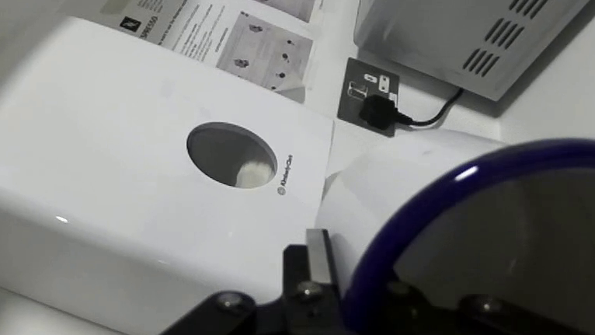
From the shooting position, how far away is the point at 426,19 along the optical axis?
77.6cm

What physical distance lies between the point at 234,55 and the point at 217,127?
1.011 ft

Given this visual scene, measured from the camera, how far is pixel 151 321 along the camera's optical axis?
43.1cm

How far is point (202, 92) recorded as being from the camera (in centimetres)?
50.1

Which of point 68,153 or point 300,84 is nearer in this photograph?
point 68,153

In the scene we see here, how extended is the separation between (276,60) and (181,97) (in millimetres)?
322

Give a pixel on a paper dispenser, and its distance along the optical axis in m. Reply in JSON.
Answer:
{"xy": [106, 177], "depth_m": 0.406}

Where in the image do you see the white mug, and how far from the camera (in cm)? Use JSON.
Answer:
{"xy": [574, 155], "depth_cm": 12.9}

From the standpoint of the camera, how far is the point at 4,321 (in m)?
0.42

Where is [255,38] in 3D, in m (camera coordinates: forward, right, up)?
(0.802, -0.064, 0.191)

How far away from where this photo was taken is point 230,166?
46.5cm

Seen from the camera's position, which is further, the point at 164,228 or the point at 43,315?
the point at 43,315

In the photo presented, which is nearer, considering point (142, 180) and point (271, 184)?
point (142, 180)

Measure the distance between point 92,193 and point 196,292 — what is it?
11.2 cm

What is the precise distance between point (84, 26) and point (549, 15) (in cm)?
58.0

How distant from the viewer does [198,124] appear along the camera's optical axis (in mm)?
472

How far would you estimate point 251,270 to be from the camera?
15.85 inches

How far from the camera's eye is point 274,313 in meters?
0.13

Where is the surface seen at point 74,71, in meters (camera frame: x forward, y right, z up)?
(0.461, -0.201, 0.087)
